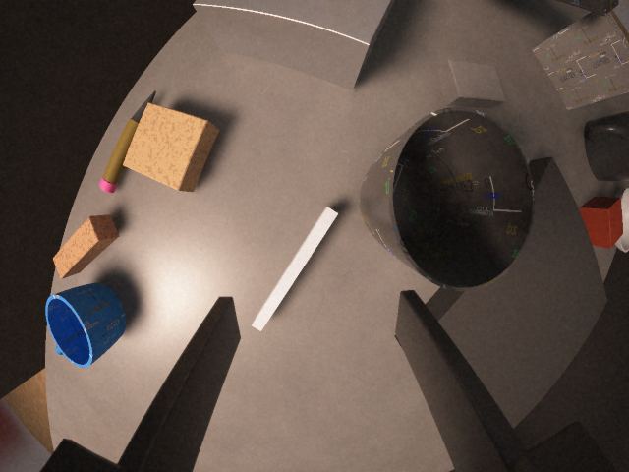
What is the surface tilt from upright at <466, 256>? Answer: 2 degrees
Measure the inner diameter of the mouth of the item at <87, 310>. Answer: 7cm
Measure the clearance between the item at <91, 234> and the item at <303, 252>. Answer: 15cm
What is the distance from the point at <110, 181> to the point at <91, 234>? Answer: 5cm
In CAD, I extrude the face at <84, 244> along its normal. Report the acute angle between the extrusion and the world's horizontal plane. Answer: 89 degrees
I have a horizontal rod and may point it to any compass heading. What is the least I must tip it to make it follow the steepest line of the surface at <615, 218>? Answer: 0 degrees
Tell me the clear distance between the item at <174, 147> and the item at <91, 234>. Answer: 6cm
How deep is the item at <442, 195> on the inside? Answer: 10cm
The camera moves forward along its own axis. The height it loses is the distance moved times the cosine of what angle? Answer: 7 degrees
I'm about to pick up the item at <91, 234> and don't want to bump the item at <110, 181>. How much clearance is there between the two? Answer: 2cm
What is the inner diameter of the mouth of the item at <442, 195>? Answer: 8cm
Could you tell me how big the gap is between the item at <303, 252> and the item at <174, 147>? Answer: 10cm
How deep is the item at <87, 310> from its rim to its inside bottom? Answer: 6cm
